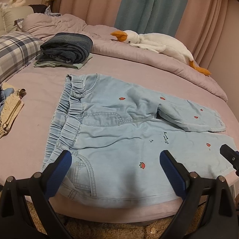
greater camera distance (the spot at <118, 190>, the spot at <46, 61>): The spot at <46, 61>.
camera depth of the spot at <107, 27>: 35.0 inches.
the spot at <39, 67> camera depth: 14.6 inches.
